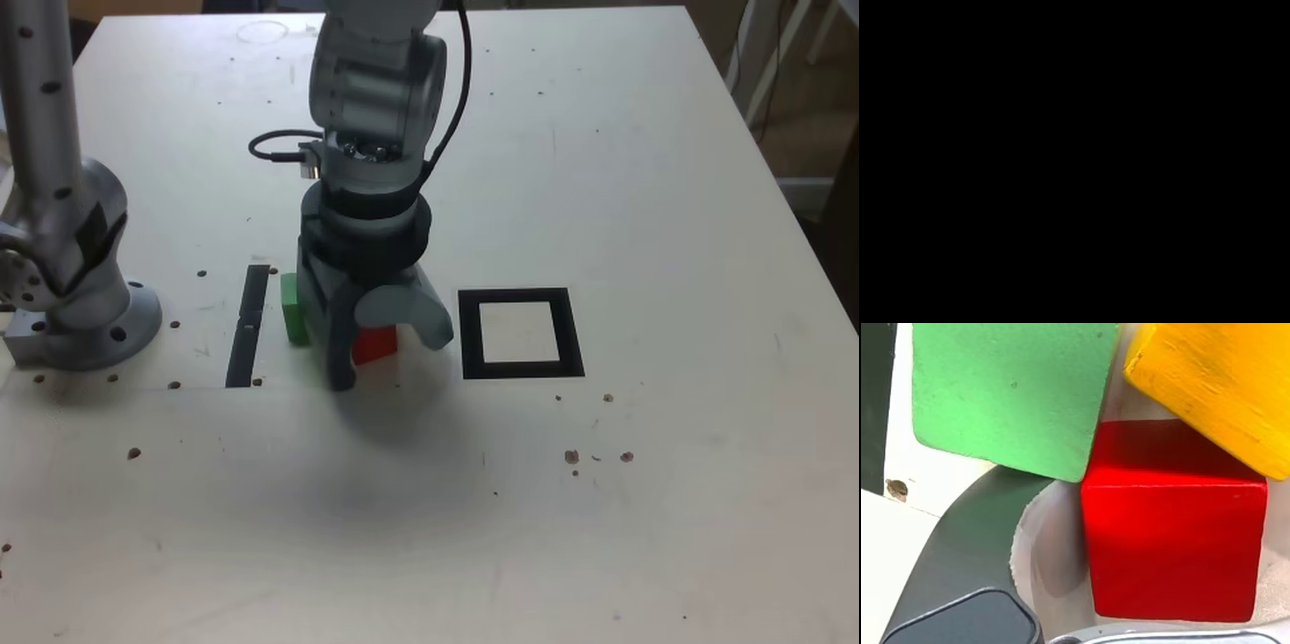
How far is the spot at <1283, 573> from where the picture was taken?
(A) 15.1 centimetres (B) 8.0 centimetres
A
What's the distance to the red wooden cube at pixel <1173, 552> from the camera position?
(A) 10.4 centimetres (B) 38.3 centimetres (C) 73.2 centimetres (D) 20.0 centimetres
A
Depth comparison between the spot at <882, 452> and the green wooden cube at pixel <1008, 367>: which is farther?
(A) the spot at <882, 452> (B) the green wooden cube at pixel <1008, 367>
A
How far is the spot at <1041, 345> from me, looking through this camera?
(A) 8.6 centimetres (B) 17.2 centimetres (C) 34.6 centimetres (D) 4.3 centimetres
A
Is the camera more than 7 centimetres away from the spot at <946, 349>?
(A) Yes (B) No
A
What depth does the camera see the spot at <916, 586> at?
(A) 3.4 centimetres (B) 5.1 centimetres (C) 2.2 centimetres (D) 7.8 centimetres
D
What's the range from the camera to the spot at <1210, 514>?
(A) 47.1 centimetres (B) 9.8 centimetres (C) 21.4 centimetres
B
